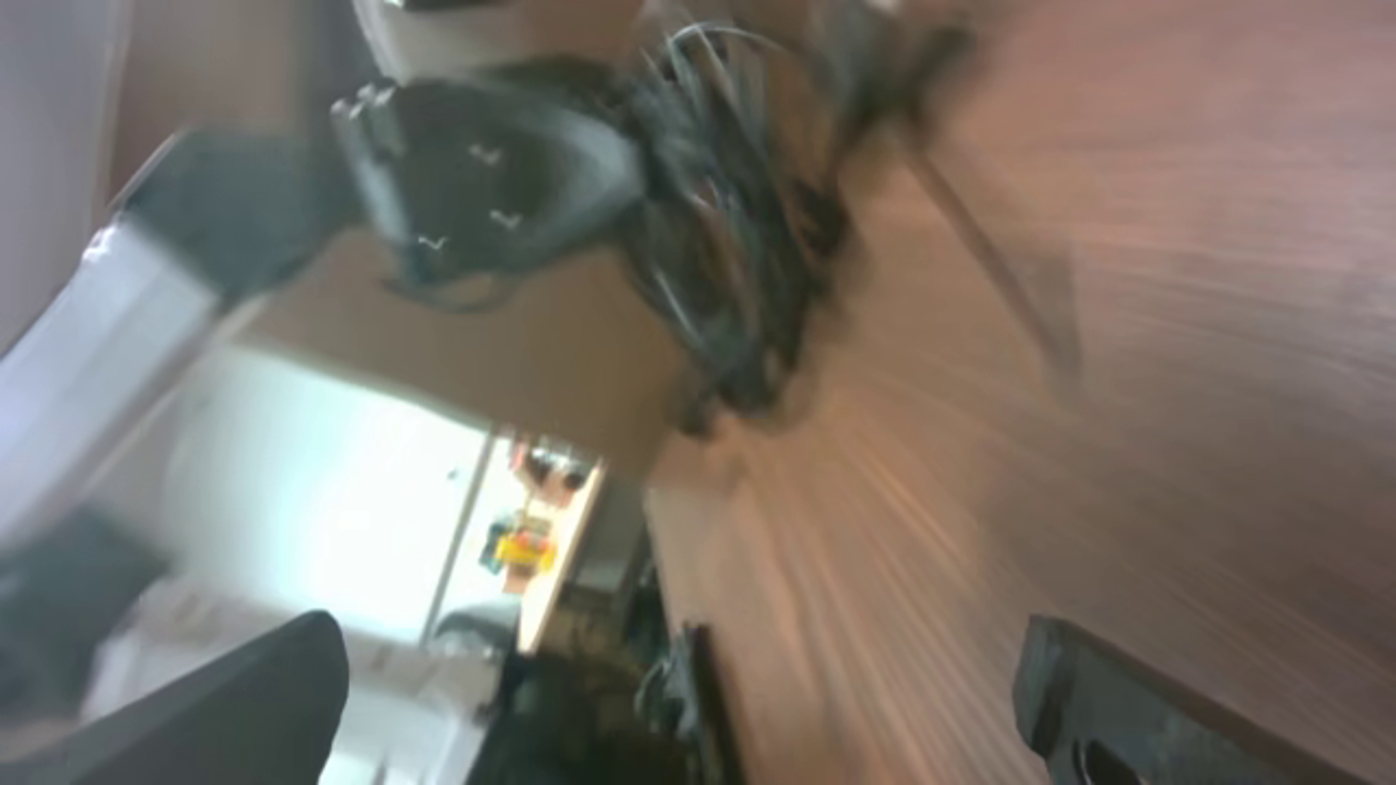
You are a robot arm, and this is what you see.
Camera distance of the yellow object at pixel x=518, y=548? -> The estimated depth of the yellow object at pixel x=518, y=548 from the camera is 242.3 cm.
